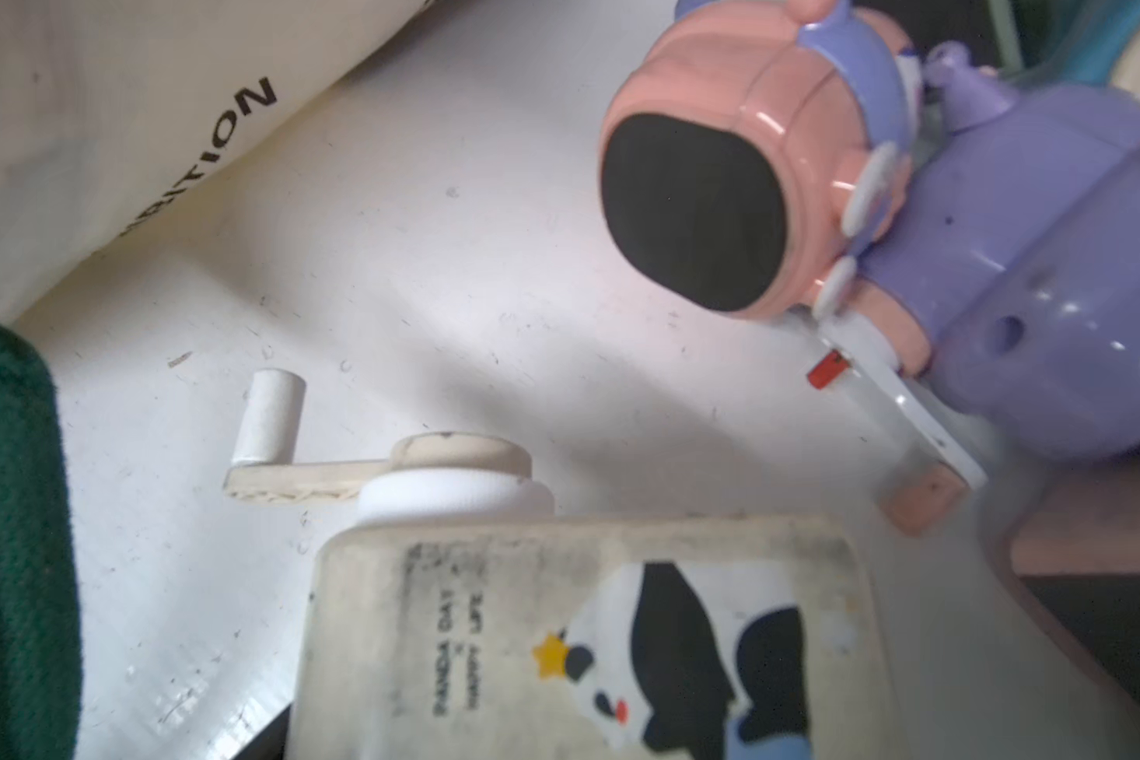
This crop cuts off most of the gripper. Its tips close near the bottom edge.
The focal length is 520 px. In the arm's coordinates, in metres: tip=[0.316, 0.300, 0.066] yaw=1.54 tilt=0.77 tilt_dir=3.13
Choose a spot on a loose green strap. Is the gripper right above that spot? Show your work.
Loose green strap: at (1, 530)
Spot straight below the gripper: (570, 724)
Error right in the image ≈ -0.113 m
Error up in the image ≈ 0.031 m
Image right, in the arm's axes = (cos(yaw), sin(yaw)) = (cos(1.54), sin(1.54)) = (0.031, 1.000)
Image up, in the arm's axes = (-sin(yaw), cos(yaw)) = (-1.000, 0.031)
Move = error right × image right + error up × image up = -0.113 × (0.031, 1.000) + 0.031 × (-1.000, 0.031) = (-0.035, -0.112) m
Target = tip + move = (0.316, 0.300) + (-0.035, -0.112) = (0.281, 0.188) m
Length of the move = √((-0.035)² + (-0.112)²) = 0.117 m
Lined up (within 0.02 m)? 0.117 ≥ 0.02, so no
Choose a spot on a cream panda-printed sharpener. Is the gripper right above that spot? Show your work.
Cream panda-printed sharpener: at (592, 693)
Spot straight below the gripper: (570, 724)
Error right in the image ≈ 0.003 m
Error up in the image ≈ 0.010 m
Image right, in the arm's axes = (cos(yaw), sin(yaw)) = (cos(1.54), sin(1.54)) = (0.031, 1.000)
Image up, in the arm's axes = (-sin(yaw), cos(yaw)) = (-1.000, 0.031)
Move = error right × image right + error up × image up = 0.003 × (0.031, 1.000) + 0.010 × (-1.000, 0.031) = (-0.010, 0.003) m
Target = tip + move = (0.316, 0.300) + (-0.010, 0.003) = (0.306, 0.303) m
Length of the move = √((-0.010)² + 0.003²) = 0.010 m
Lined up (within 0.02 m)? 0.010 < 0.02, so yes
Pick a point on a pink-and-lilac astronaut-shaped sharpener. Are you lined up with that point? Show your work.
Pink-and-lilac astronaut-shaped sharpener: at (997, 273)
Spot straight below the gripper: (570, 724)
Error right in the image ≈ 0.098 m
Error up in the image ≈ 0.088 m
Image right, in the arm's axes = (cos(yaw), sin(yaw)) = (cos(1.54), sin(1.54)) = (0.031, 1.000)
Image up, in the arm's axes = (-sin(yaw), cos(yaw)) = (-1.000, 0.031)
Move = error right × image right + error up × image up = 0.098 × (0.031, 1.000) + 0.088 × (-1.000, 0.031) = (-0.085, 0.101) m
Target = tip + move = (0.316, 0.300) + (-0.085, 0.101) = (0.231, 0.401) m
Length of the move = √((-0.085)² + 0.101²) = 0.132 m
Lined up (within 0.02 m)? 0.132 ≥ 0.02, so no
